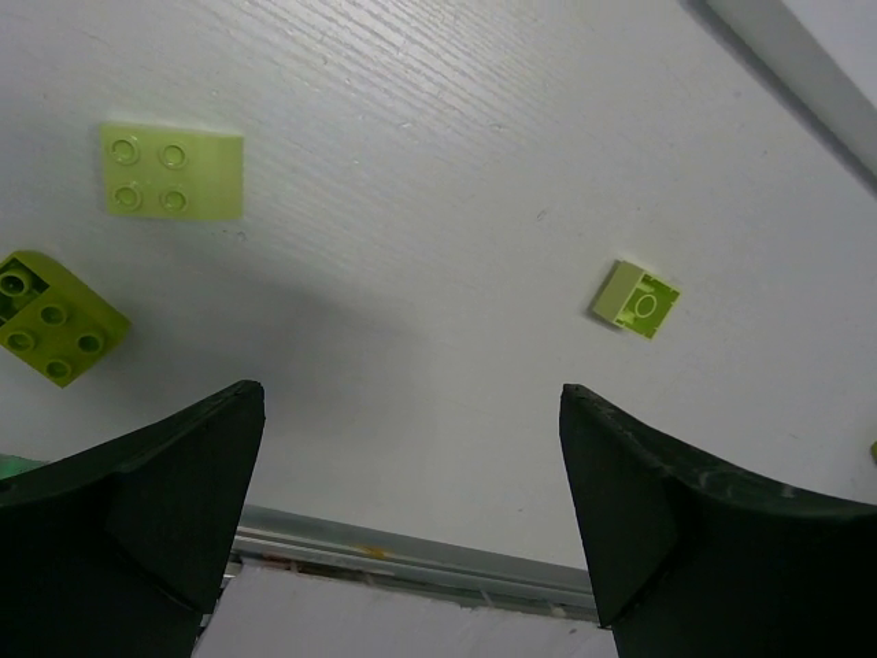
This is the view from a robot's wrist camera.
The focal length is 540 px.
### In a left-right flipped copy of this image, is the gripper to the left or right of the lime brick at pixel column 55, row 318?
left

### Laying a cloth over one half of the frame, right or left, which half leaves the pale green brick at pixel column 171, row 170 uncovered?
right

### If you spun the picture half a turn, which of the lime brick at pixel column 55, row 318 or the pale green brick at pixel column 171, row 170 would sit lower in the frame?
the pale green brick

### If the image gets a direction arrow showing which way the gripper must move to reach the pale green brick at pixel column 171, row 170, does it point right or left?
left

